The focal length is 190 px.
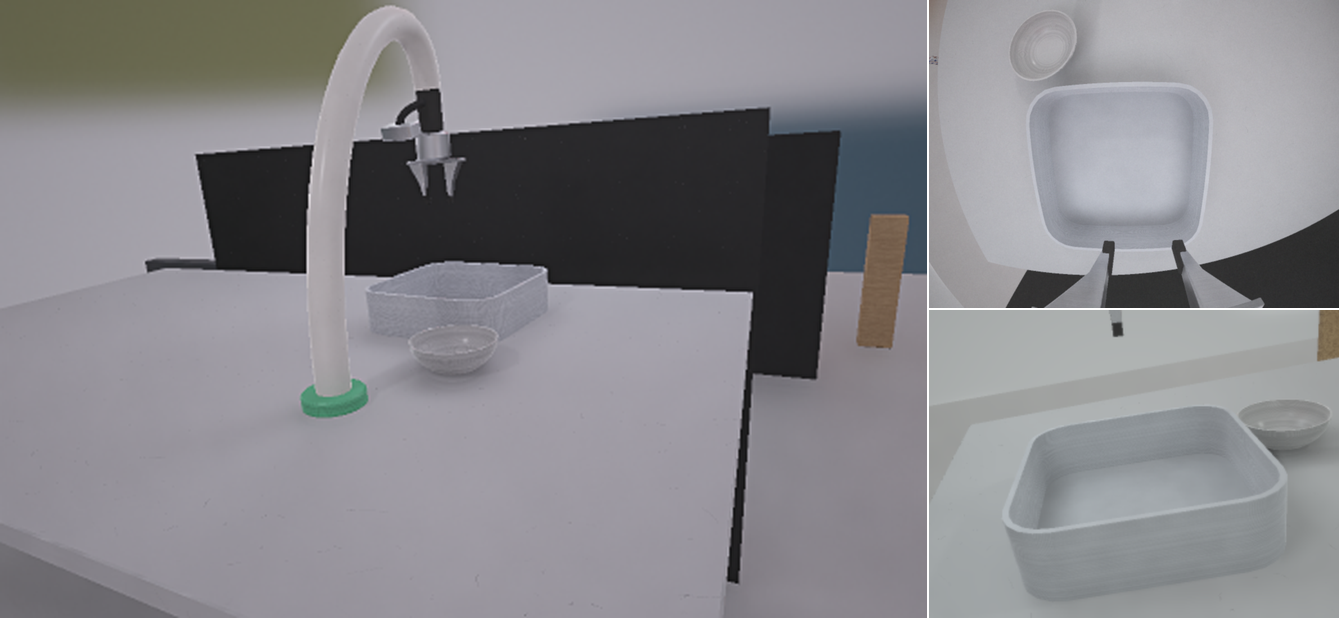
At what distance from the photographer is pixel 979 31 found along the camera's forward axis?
0.925 ft

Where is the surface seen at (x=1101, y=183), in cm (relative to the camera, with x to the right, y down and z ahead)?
(-6.5, 5.9, 36.5)

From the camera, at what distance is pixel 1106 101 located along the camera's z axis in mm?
329

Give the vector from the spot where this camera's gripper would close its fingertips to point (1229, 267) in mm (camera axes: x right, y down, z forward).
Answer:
(372, 375, 449)

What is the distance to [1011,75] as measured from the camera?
0.32 metres

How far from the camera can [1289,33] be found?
0.29m

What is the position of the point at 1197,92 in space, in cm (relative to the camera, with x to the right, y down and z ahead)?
(9.2, -8.8, 25.3)

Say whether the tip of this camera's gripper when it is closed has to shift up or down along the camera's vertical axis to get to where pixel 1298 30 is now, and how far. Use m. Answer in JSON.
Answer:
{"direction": "up", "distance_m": 0.397}

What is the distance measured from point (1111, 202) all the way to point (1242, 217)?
319 millimetres

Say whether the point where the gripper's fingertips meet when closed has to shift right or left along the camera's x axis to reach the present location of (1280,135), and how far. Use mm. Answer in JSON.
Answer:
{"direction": "right", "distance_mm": 336}

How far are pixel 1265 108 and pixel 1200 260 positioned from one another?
0.40m

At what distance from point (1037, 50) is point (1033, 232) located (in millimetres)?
417

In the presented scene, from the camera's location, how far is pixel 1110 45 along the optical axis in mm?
308

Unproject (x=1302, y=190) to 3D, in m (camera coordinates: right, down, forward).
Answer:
(0.482, 0.106, 0.383)

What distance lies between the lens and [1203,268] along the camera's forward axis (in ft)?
2.03

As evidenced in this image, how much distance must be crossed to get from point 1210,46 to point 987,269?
2939 mm

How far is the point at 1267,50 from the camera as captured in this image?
30.3 centimetres

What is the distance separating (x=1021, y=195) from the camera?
14.76 inches

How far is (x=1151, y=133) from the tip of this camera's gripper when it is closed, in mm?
233

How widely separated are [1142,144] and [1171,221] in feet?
0.59

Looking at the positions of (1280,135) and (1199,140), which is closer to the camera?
(1199,140)

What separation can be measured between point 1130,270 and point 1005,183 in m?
0.38

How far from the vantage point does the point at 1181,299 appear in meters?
0.50

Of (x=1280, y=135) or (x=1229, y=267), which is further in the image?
(x=1229, y=267)
